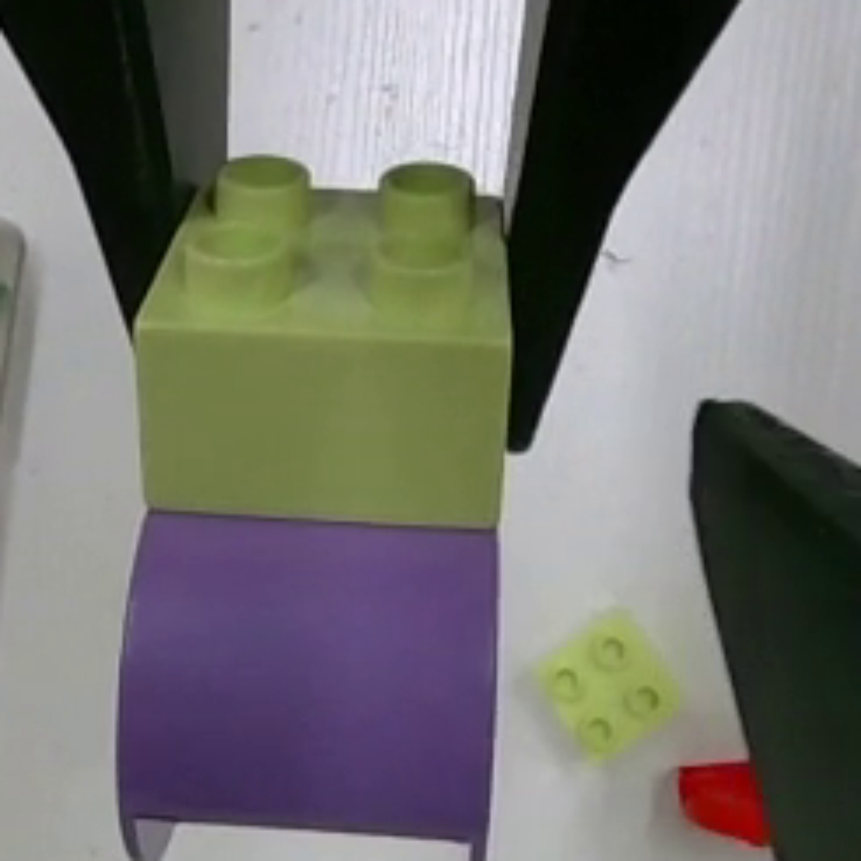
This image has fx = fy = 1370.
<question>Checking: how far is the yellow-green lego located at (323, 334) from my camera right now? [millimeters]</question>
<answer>Approx. 116 millimeters.</answer>
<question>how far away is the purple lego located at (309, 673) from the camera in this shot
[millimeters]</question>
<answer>Approx. 118 millimeters.</answer>
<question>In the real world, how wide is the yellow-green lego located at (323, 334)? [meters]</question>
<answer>Approx. 0.032 meters.</answer>
